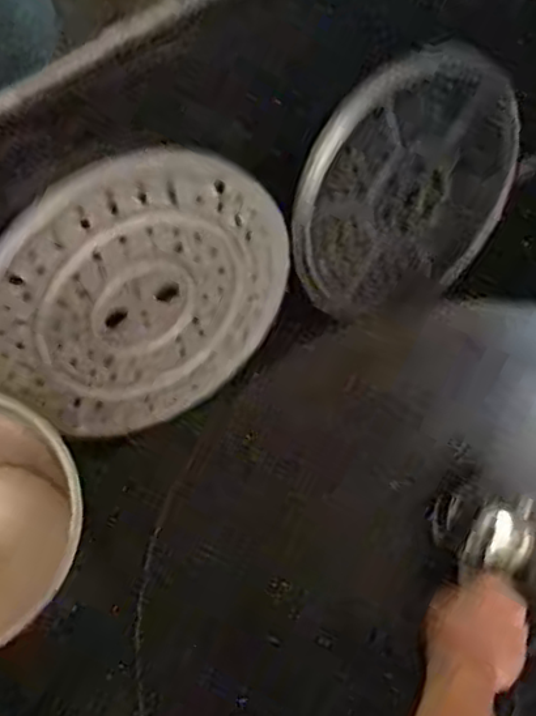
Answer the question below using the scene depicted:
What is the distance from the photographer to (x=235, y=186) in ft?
1.765

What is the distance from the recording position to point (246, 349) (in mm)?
642

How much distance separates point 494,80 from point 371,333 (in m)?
0.211

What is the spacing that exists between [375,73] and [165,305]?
8.23 inches

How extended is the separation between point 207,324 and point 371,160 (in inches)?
6.60

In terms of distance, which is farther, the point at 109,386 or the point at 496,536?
the point at 496,536

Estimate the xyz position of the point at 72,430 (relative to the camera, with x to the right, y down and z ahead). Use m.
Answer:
(-0.143, 0.053, 0.592)

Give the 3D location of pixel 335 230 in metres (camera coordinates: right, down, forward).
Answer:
(0.050, -0.094, 0.614)

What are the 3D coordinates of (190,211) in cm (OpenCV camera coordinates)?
(-5.0, -9.4, 53.1)

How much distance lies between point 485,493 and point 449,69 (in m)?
0.347

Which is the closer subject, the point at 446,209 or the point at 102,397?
the point at 102,397

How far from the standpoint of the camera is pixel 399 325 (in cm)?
69.8

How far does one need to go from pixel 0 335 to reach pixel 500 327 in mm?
429

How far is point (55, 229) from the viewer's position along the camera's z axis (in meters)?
0.482

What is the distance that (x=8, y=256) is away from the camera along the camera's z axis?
476 millimetres

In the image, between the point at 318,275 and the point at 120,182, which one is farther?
the point at 318,275

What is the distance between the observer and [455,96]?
59.8 centimetres

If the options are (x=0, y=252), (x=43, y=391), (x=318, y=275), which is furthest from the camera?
(x=318, y=275)

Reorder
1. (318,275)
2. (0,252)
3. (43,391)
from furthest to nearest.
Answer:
(318,275) > (43,391) > (0,252)

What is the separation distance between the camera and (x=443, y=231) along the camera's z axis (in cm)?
67.6

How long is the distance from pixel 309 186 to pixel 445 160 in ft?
0.400

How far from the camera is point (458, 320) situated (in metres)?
0.735

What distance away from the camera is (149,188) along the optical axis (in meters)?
0.505
